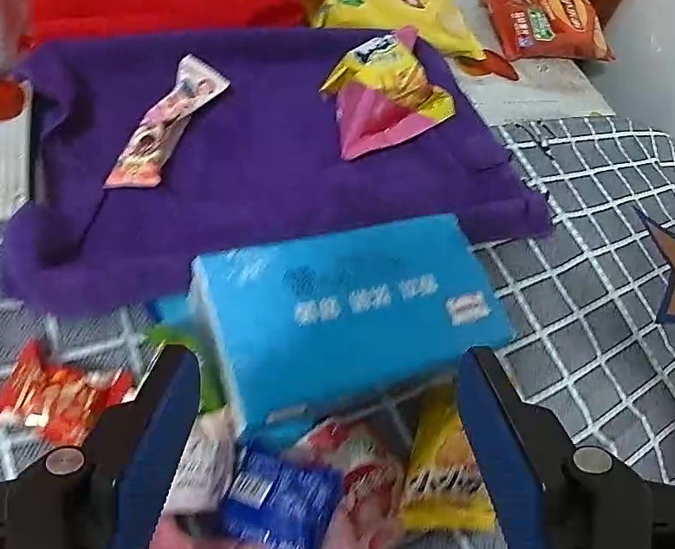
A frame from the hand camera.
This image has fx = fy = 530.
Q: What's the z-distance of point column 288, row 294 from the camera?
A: 254 millimeters
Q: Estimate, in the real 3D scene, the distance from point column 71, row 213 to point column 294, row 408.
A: 183 millimeters
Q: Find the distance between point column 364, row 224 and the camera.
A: 359 millimeters
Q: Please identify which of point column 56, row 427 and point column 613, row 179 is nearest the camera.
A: point column 56, row 427
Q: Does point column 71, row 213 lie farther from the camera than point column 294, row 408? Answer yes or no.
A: yes
